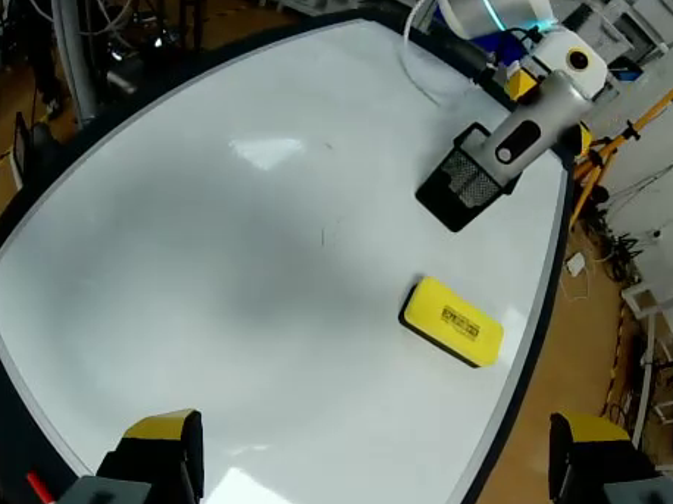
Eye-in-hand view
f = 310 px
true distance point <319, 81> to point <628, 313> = 269.9 centimeters
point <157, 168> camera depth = 30.1 centimeters
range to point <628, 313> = 160.3 centimeters
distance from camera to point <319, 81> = 42.5 centimeters
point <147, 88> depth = 35.0 centimeters
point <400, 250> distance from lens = 32.7 centimeters
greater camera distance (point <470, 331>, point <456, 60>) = point <456, 60>
